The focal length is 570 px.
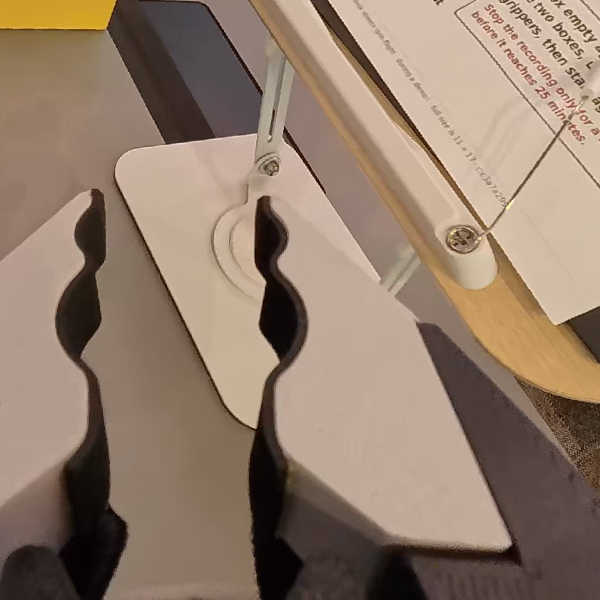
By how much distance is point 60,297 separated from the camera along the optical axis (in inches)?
3.56

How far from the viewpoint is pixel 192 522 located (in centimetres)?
30.7

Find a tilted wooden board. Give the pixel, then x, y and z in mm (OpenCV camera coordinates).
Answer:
[534, 380], at (80, 28, 239)

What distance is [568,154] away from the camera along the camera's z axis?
0.25m

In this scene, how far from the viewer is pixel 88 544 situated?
0.901 feet

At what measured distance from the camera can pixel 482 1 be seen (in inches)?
10.51

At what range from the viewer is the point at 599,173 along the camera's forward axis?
0.24 metres

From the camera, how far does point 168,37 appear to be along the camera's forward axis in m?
0.50
